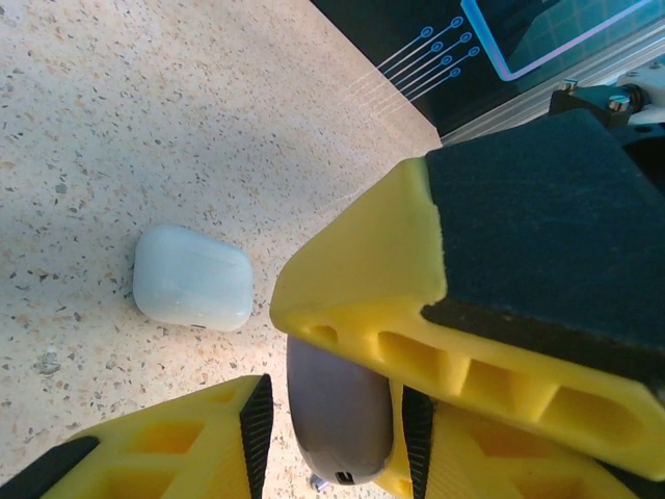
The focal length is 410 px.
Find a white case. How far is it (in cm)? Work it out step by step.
Pixel: (192, 279)
Edge pixels: (134, 269), (252, 285)
Apparent span = √((252 − 134)² + (285 − 269)²) = 119 px
Real span ≈ 5.6 cm
Depth = focal length × real span ÷ apparent span = 410 × 5.6 ÷ 119 = 19.3 cm
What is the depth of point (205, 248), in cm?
18.8
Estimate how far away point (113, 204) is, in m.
0.182
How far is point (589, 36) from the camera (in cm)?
63.9
